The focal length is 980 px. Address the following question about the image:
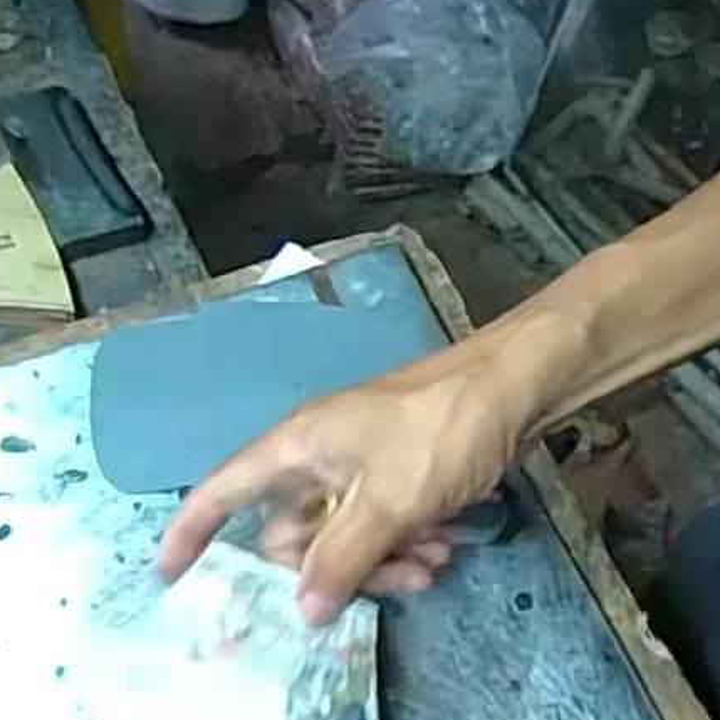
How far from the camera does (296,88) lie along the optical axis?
2037 mm

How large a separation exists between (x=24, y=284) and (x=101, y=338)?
73mm

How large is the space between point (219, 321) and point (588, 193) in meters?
1.44

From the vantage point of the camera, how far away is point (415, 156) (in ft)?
5.54

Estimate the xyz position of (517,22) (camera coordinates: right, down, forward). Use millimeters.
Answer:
(264, -566, 1644)

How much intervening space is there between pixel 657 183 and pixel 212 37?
1018 mm

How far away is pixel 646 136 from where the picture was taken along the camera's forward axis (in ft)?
5.86

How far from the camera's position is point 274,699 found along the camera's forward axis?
36.0cm

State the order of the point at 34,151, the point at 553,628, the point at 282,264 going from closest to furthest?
the point at 553,628
the point at 282,264
the point at 34,151

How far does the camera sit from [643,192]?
5.943 ft

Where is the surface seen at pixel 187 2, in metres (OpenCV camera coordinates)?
(-0.371, -0.768, 2.093)

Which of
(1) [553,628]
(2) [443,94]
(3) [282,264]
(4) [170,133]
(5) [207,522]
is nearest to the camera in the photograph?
(5) [207,522]

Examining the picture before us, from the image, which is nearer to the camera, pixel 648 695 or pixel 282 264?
pixel 648 695

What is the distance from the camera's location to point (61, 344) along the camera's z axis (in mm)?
497

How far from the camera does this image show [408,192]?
180.6 cm

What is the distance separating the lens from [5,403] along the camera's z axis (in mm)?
473

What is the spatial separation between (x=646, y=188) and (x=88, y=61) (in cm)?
133.3

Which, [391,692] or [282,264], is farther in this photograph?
[282,264]

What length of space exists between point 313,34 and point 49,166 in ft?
4.96

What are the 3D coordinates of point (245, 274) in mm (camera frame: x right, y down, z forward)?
(-61, -46, 520)

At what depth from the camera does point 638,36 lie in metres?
1.72

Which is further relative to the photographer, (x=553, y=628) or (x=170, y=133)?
(x=170, y=133)

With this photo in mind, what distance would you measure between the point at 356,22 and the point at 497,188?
0.39 metres
